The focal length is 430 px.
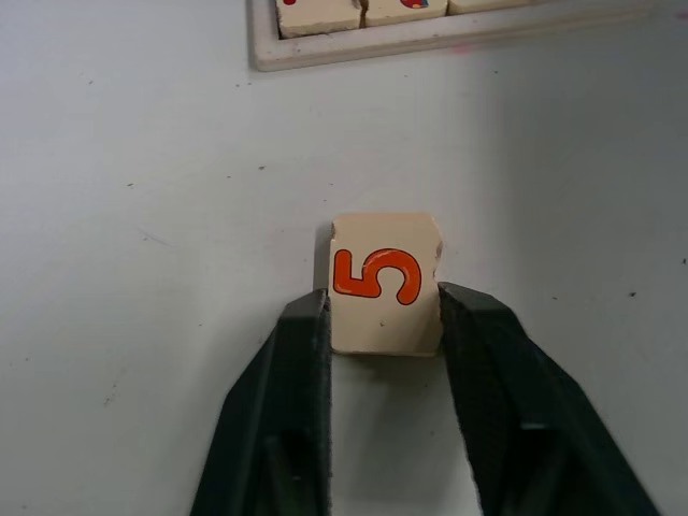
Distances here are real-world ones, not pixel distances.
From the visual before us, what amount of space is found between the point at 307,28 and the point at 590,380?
0.423 ft

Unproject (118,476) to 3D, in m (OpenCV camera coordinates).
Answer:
(-0.050, 0.048, 0.091)

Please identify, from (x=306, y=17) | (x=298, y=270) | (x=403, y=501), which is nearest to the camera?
(x=403, y=501)

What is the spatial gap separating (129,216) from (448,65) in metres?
0.11

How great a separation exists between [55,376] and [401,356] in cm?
8.4

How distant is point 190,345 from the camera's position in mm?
102

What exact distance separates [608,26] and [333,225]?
0.373ft

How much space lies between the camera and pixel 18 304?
108 millimetres

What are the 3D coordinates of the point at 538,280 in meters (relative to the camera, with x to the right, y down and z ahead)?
(0.048, 0.005, 0.104)

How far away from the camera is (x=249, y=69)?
135 millimetres

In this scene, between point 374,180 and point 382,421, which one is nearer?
point 382,421

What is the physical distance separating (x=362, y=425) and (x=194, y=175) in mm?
82

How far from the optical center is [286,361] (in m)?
0.07

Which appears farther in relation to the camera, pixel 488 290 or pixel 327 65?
pixel 327 65

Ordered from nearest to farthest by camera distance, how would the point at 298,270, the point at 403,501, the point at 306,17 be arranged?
the point at 403,501
the point at 298,270
the point at 306,17

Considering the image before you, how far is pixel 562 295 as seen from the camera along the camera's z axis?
0.10m

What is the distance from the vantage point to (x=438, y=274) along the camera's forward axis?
0.350 ft

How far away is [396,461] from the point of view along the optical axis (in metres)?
0.09

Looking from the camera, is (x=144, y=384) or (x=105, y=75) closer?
(x=144, y=384)

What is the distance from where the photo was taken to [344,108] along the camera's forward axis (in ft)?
0.42

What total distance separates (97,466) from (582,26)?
0.18 m

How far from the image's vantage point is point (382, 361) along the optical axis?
0.10 metres

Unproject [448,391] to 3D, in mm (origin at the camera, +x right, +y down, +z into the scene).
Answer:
(23, 31, 96)
